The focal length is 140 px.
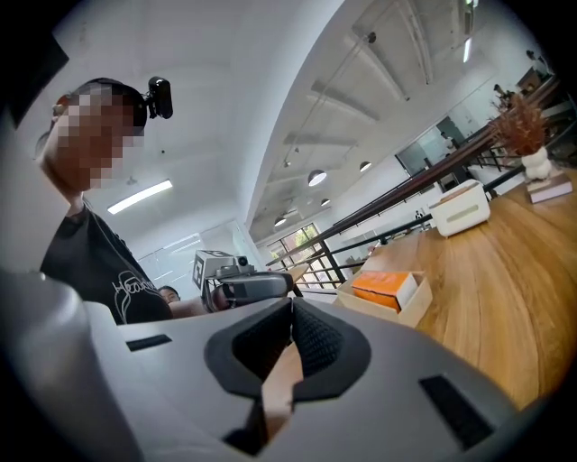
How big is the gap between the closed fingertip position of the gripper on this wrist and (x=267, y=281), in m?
0.050

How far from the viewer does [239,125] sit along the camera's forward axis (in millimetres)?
1907

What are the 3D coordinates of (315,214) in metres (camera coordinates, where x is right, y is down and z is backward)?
(1.294, -0.752, -6.775)

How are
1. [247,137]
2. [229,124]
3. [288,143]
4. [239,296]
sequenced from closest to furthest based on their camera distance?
[239,296] < [247,137] < [229,124] < [288,143]

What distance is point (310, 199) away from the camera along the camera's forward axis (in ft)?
21.516

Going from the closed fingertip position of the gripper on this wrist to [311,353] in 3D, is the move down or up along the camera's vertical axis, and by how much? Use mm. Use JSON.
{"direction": "down", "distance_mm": 30}

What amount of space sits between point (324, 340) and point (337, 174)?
6.713m

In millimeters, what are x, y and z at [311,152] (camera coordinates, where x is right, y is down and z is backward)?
(711, -2472, -4036)

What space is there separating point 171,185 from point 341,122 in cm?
471.9

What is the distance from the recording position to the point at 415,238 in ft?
1.684

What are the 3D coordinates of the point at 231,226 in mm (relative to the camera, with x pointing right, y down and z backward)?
(-1520, -57, -3375)

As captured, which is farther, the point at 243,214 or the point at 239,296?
the point at 243,214

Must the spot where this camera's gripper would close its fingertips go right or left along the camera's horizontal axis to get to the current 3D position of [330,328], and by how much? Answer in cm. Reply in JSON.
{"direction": "right", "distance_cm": 2.9}

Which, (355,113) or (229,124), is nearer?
(229,124)

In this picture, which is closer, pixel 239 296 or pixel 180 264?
pixel 239 296

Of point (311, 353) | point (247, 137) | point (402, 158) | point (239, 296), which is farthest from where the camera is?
point (402, 158)

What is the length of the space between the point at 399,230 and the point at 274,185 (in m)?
4.362

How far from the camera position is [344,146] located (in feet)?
14.580

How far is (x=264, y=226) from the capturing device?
19.336 ft

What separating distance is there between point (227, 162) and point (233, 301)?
355.3cm

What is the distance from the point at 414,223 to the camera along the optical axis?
0.698 m

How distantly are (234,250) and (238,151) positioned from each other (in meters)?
2.298

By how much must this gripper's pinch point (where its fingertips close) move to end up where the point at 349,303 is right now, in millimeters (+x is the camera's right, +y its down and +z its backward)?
(181, 164, -241)

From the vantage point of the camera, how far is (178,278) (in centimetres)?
246.9

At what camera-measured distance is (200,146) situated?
2289mm

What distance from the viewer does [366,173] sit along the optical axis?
5.789 metres

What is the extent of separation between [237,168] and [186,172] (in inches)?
51.15
